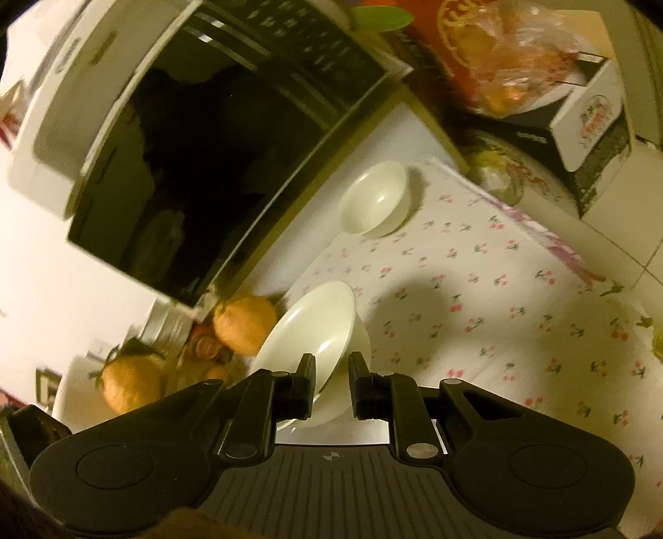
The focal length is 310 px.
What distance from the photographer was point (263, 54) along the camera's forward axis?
0.869ft

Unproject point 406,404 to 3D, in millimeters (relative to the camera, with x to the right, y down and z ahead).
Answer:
(19, 31, 76)

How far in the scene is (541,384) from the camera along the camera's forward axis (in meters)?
0.174

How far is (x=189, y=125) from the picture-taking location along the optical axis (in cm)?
29.1

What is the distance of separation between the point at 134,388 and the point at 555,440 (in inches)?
17.14

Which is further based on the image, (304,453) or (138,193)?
(138,193)

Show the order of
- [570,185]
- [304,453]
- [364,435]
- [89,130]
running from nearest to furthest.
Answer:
1. [304,453]
2. [364,435]
3. [89,130]
4. [570,185]

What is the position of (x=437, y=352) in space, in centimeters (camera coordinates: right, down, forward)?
(9.2, 5.8, 25.6)

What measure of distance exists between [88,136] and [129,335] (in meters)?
0.349

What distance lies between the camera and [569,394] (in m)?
0.154

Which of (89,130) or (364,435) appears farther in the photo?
(89,130)

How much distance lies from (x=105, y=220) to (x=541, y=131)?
2.106ft

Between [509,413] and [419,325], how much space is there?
8.76 inches

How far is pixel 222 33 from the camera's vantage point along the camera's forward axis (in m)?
0.237

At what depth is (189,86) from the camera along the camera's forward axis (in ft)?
0.866

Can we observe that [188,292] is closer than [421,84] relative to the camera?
Yes

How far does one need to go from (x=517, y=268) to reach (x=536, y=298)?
35mm

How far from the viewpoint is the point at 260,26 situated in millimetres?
244

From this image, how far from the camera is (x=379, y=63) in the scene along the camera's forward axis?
0.304 metres

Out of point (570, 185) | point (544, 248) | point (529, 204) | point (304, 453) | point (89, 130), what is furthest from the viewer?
point (529, 204)

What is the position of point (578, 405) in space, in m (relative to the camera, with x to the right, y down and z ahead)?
(0.163, 0.079, 0.146)

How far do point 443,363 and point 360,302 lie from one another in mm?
139

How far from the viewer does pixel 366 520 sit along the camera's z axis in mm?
39
